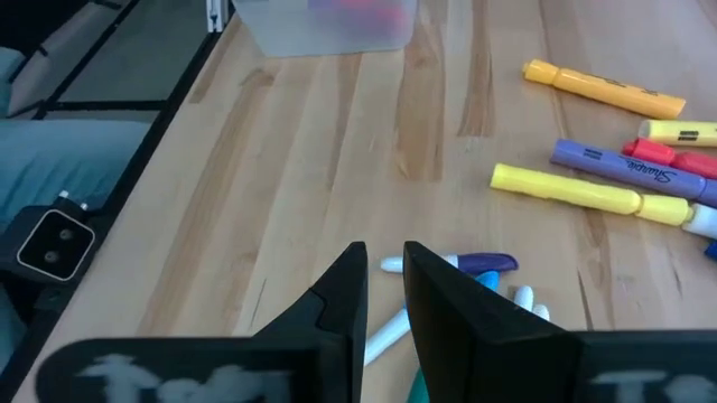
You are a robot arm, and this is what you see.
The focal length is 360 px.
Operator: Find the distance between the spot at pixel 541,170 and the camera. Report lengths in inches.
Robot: approx. 11.0 inches
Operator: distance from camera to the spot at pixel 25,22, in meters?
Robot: approx. 2.065 meters
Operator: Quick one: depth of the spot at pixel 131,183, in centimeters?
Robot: approx. 33.2 centimeters
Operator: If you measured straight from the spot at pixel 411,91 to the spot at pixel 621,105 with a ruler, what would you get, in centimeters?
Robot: approx. 17.3 centimeters
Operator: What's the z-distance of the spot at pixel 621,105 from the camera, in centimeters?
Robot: approx. 29.3 centimeters
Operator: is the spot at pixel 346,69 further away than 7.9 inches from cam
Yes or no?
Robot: yes
